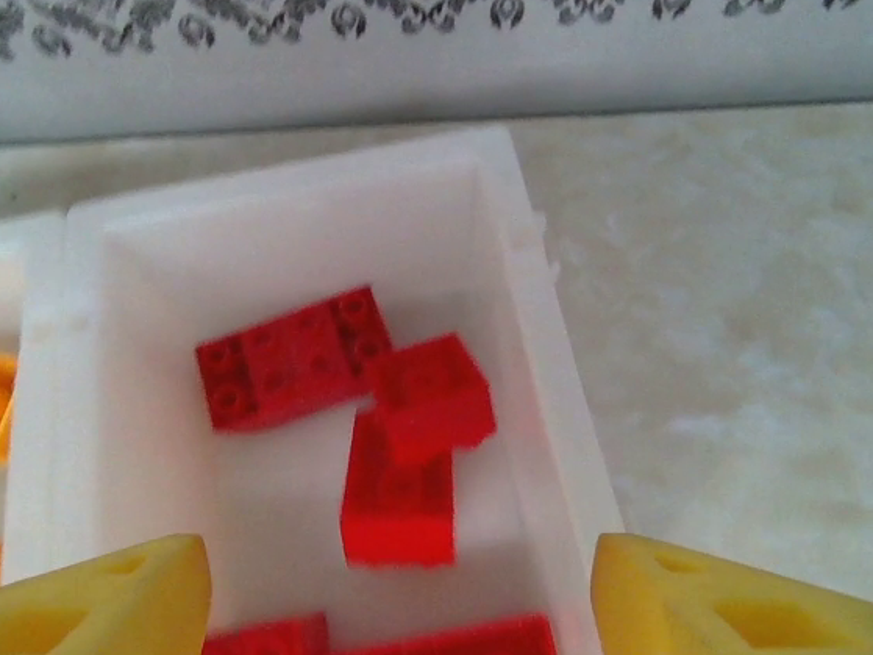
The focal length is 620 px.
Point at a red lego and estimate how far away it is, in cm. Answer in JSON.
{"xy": [395, 518], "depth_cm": 16.7}
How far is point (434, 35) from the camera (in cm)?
23.5
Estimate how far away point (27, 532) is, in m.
0.133
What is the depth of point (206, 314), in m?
0.203
